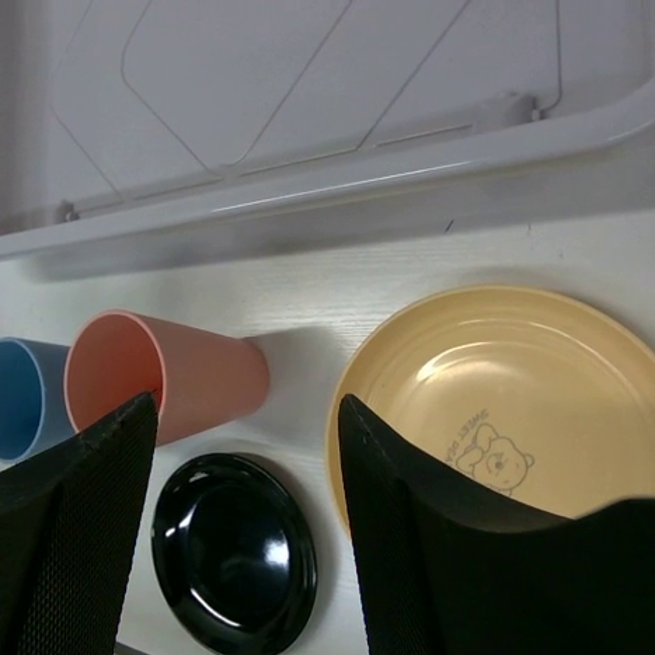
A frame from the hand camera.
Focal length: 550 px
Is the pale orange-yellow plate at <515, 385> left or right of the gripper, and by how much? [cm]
14.9 cm right

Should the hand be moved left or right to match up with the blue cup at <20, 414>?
left

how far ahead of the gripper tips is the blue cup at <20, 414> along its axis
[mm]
140 mm

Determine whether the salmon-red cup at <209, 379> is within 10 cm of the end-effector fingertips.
no

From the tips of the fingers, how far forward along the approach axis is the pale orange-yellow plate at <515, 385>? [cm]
10.1 cm

